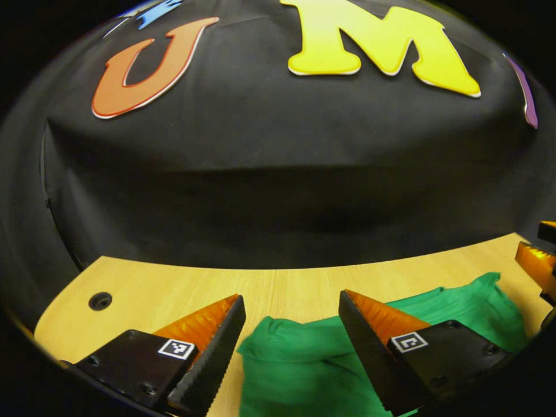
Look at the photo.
How far into the scene is the point at (419, 267), counting from the camera? Don't use digits.
one hundred ninety millimetres
Camera distance of the point at (266, 299)? Don't use digits.
one hundred eighty-nine millimetres
How far is the point at (427, 193) from where the picture was taken? Don't use digits.
one hundred eighty-six millimetres
